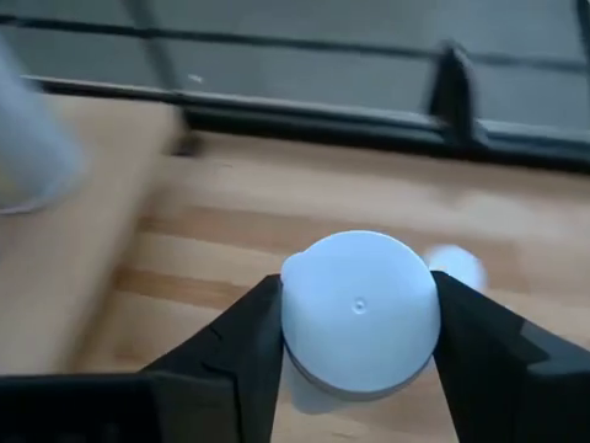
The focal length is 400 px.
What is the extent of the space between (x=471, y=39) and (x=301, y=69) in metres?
0.759

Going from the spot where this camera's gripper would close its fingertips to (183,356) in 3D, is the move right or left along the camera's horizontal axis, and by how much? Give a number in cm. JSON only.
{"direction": "left", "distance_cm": 3.5}

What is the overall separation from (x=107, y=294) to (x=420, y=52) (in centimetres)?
174.9

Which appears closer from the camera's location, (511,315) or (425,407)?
(511,315)

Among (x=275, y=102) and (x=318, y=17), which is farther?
(x=318, y=17)

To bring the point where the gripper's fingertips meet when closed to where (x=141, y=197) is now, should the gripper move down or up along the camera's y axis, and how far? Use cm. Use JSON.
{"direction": "up", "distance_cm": 3.3}

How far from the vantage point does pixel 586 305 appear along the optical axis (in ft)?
0.735

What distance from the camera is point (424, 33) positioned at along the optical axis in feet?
5.766

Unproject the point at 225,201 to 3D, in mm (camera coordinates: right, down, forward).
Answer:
(-50, -15, 291)

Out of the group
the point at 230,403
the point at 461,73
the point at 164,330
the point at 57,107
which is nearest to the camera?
the point at 230,403

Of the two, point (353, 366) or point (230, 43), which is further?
point (230, 43)

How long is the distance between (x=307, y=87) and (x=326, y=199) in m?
1.461

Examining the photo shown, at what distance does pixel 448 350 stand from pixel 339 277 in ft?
0.095

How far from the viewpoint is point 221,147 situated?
319 mm

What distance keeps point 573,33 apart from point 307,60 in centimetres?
116.5

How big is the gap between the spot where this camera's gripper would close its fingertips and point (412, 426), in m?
0.141

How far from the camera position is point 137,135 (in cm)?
27.0

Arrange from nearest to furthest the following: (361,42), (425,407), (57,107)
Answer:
1. (425,407)
2. (57,107)
3. (361,42)

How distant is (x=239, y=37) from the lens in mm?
1864

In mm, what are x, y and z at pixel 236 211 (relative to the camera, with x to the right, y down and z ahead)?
(-41, -7, 286)

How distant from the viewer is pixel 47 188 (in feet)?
0.780

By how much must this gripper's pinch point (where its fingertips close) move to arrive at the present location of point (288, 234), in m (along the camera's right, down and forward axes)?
(-0.021, -0.010, 0.163)

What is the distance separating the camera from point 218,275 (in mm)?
261

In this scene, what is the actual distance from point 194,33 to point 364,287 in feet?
6.824

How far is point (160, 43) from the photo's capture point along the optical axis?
1.902m

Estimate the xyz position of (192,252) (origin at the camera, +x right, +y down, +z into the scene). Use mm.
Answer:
(-68, 21, 272)

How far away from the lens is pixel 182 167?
1.024 feet
